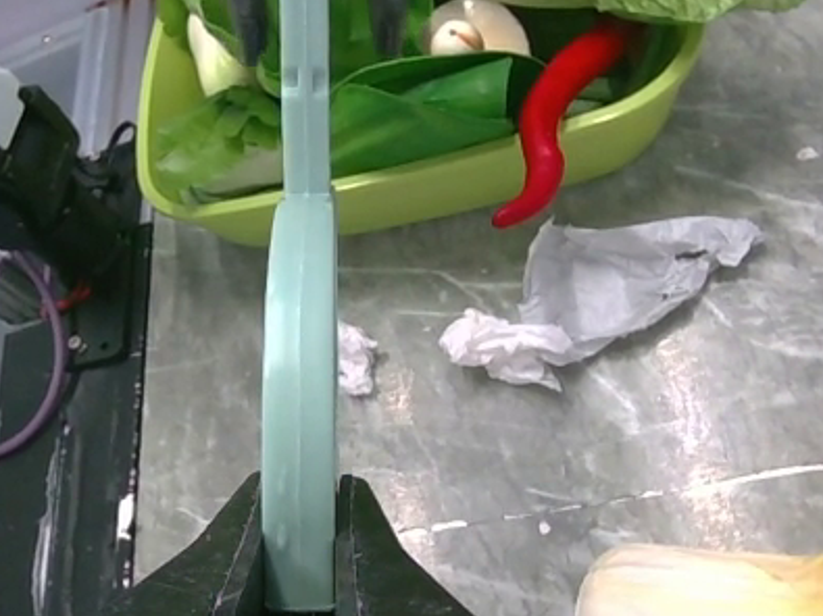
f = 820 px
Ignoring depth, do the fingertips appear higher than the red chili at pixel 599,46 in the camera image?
no
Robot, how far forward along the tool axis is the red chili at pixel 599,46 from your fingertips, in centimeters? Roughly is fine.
34
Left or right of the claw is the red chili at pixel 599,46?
right
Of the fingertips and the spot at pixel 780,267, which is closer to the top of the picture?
the spot at pixel 780,267
